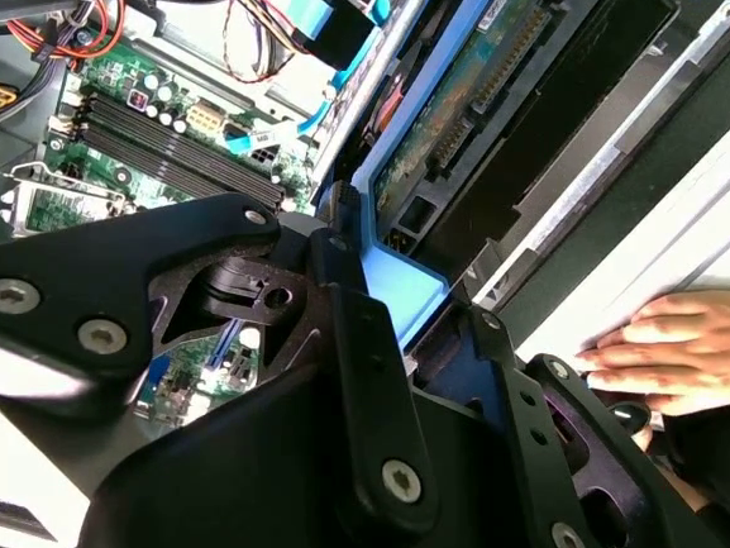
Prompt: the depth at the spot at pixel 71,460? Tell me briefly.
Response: Roughly 6.1 centimeters from the viewpoint.

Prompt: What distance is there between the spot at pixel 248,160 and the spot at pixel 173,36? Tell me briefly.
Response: 8.3 centimeters or so.

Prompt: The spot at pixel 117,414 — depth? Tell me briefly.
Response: The depth is 6.7 centimeters.

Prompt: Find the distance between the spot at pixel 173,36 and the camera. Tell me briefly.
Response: Around 29.2 centimeters.

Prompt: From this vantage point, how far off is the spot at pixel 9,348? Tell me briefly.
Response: Somewhere near 5.9 centimeters.

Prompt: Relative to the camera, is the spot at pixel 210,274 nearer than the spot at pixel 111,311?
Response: nope

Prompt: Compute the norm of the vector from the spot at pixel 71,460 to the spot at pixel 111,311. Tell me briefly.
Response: Roughly 2.0 centimeters.

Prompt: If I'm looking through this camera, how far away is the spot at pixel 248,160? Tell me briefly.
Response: Roughly 32.1 centimeters from the viewpoint.

